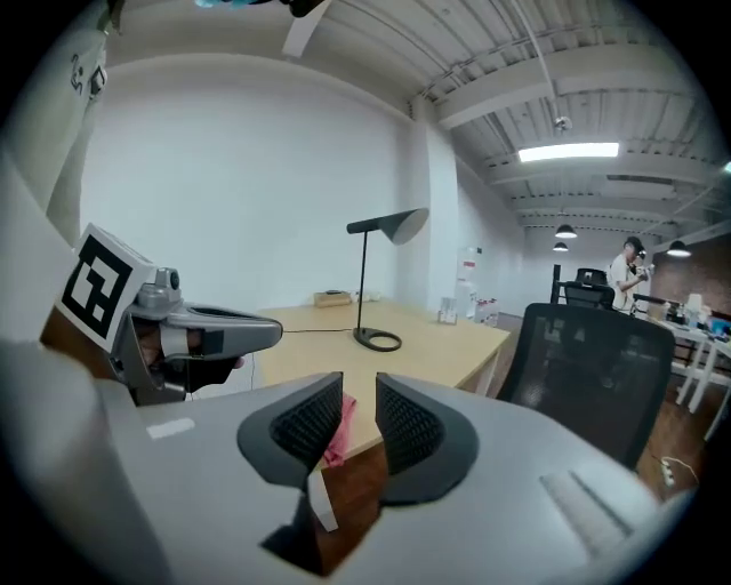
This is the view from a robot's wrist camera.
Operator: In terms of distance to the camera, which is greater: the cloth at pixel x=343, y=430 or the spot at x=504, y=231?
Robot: The spot at x=504, y=231 is further away.
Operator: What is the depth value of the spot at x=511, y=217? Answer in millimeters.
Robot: About 3384 mm from the camera.
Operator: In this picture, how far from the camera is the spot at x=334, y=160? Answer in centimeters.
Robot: 112.0 cm from the camera.
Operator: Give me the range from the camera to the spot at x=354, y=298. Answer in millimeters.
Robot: Roughly 1273 mm.
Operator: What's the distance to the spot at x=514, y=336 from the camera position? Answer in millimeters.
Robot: 2352 mm.
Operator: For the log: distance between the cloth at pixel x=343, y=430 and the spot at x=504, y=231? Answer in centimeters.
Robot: About 463.2 cm, straight-line.
